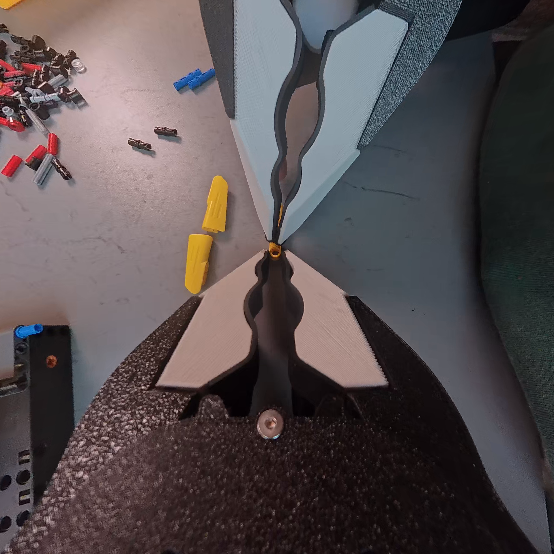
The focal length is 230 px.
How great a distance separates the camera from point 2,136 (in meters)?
0.172

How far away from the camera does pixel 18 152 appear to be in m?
0.169

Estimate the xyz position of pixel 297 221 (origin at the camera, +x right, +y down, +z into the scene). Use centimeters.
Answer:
(1.2, -3.2, 13.3)

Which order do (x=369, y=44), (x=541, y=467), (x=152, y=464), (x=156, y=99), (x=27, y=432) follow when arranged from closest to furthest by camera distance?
(x=152, y=464), (x=369, y=44), (x=27, y=432), (x=541, y=467), (x=156, y=99)

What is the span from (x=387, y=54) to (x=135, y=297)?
17.4 centimetres

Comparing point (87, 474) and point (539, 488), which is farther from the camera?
point (539, 488)

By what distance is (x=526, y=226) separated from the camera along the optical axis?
0.124m

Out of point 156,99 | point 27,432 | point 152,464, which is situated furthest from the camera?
point 156,99

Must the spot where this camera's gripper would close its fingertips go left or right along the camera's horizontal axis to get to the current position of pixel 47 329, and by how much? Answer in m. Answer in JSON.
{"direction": "left", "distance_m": 0.126}

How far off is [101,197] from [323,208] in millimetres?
156

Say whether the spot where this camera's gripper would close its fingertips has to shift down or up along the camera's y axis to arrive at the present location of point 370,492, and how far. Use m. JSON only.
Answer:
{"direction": "down", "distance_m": 0.054}

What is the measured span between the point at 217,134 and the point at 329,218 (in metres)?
0.106

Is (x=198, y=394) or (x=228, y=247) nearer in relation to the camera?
(x=198, y=394)

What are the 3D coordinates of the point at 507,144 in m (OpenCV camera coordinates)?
(0.146, -0.084, 0.147)

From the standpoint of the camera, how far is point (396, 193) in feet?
0.547

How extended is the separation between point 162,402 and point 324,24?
158 millimetres

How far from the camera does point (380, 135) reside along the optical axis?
0.580 ft

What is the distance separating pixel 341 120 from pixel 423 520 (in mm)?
123

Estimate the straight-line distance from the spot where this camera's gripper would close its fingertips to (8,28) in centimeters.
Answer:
29.8

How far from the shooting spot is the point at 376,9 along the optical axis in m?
0.080

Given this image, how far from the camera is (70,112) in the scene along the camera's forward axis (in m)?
0.177

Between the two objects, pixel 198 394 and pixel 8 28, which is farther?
pixel 8 28

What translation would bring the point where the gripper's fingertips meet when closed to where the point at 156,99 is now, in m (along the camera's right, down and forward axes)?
(-0.094, -0.124, 0.029)

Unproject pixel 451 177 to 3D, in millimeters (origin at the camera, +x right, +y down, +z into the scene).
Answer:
(128, -73, 170)

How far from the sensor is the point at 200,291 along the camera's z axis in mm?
149

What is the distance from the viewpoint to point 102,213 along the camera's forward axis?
16.0 cm

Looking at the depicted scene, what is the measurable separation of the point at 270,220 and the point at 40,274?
15.3cm
